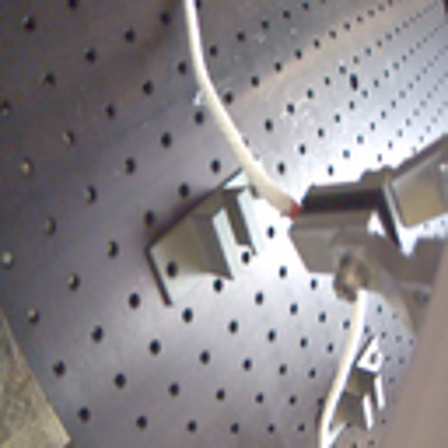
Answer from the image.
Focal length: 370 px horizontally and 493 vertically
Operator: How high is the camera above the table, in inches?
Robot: 8 inches
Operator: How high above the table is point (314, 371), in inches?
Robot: 0 inches
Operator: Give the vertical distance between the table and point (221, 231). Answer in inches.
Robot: 1 inch
